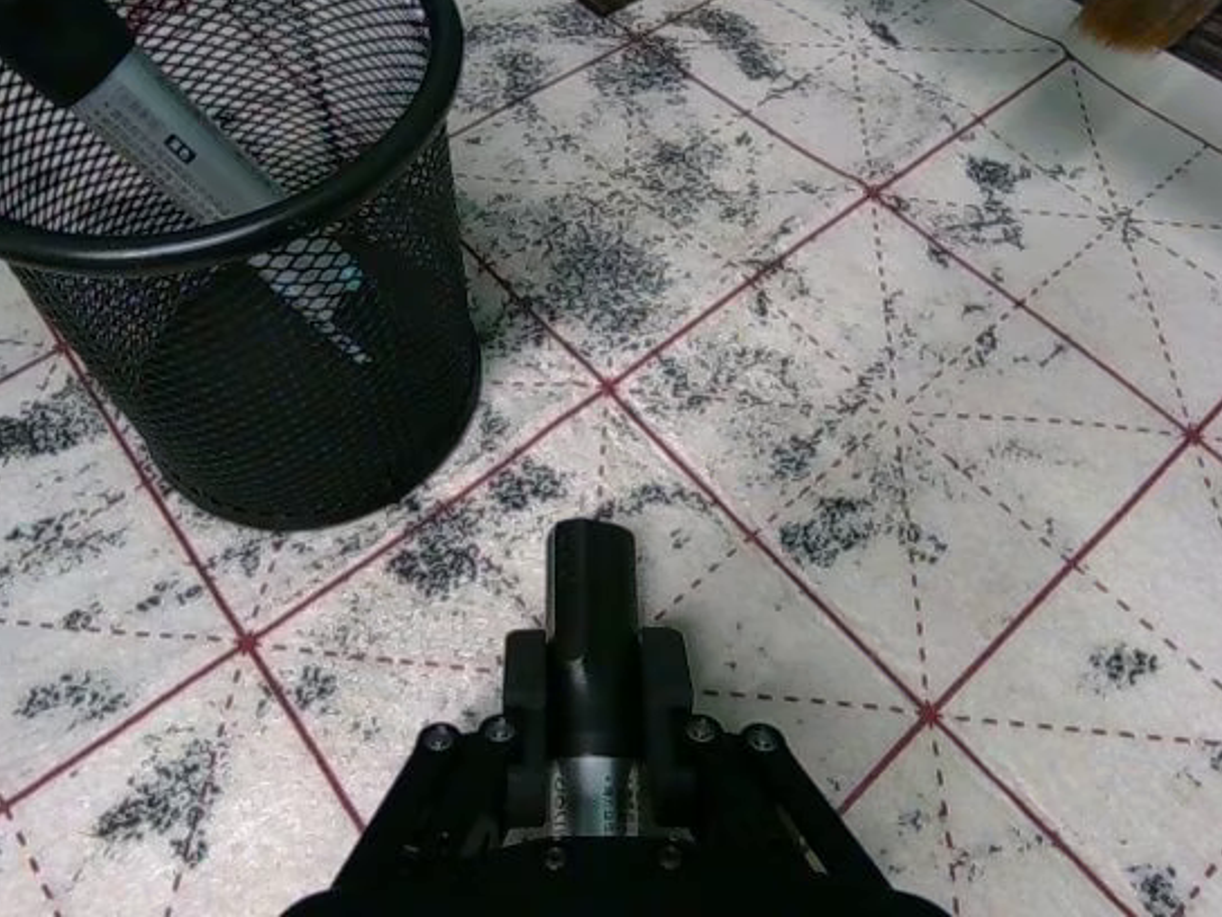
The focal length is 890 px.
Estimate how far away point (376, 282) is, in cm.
15.0
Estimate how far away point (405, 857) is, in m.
0.112
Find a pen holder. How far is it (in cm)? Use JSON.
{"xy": [284, 349], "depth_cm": 14.9}
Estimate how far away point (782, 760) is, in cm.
12.9
